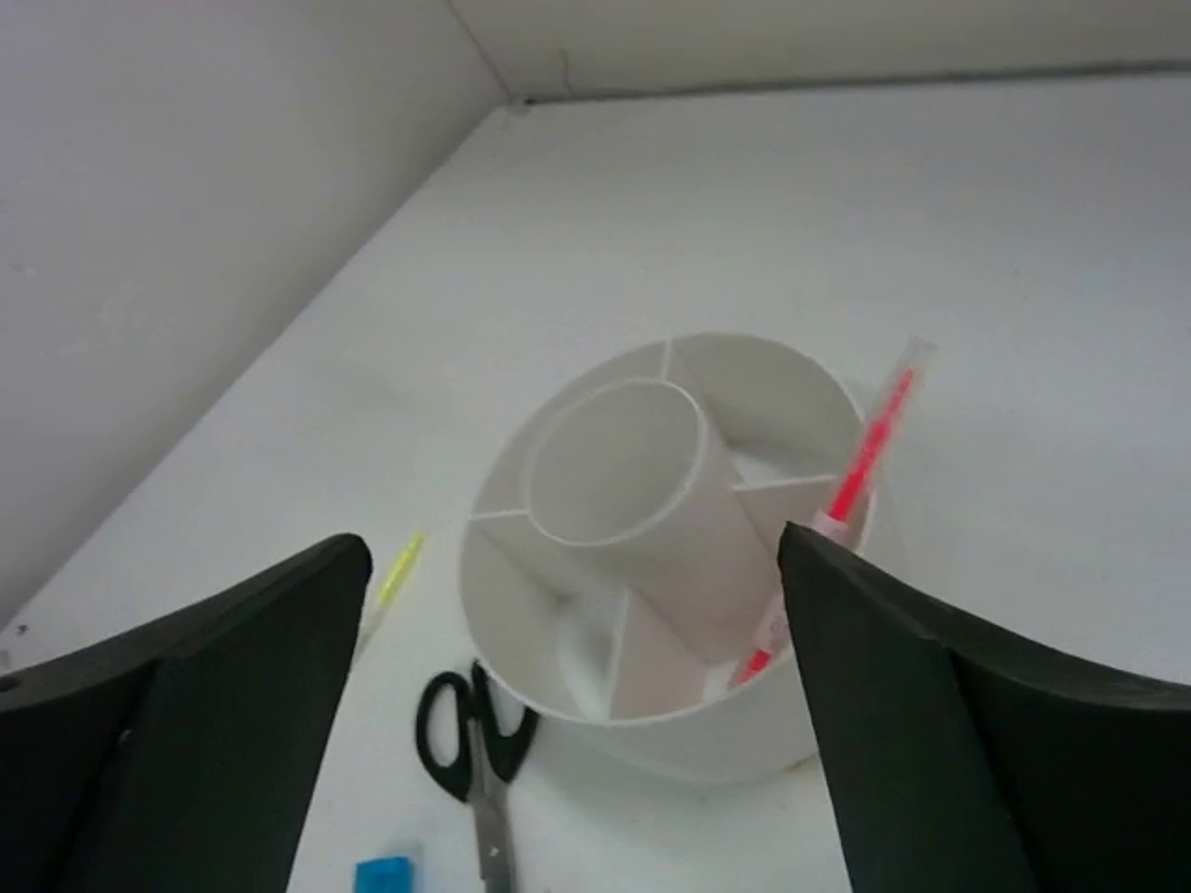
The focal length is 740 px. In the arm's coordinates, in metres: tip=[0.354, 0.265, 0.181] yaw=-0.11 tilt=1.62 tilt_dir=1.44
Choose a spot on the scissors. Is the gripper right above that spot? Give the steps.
Scissors: at (490, 758)
Going straight down, the gripper lands at: (746, 740)
Gap right in the picture ≈ -0.125 m
Gap up in the picture ≈ 0.031 m (as if seen from straight overhead; perspective puts the point's pixel below the landing spot)
Picture right, in the arm's axes = (cos(yaw), sin(yaw)) = (cos(-0.11), sin(-0.11)) = (0.994, -0.110)
Picture up, in the arm's axes = (-sin(yaw), cos(yaw)) = (0.110, 0.994)
Move = gap right × picture right + gap up × picture up = -0.125 × (0.994, -0.110) + 0.031 × (0.110, 0.994) = (-0.121, 0.045) m
New position = tip + move = (0.354, 0.265) + (-0.121, 0.045) = (0.233, 0.310) m
Length of the move = √((-0.121)² + 0.045²) = 0.129 m
Lined up (within 0.02 m)? 0.129 ≥ 0.02, so no
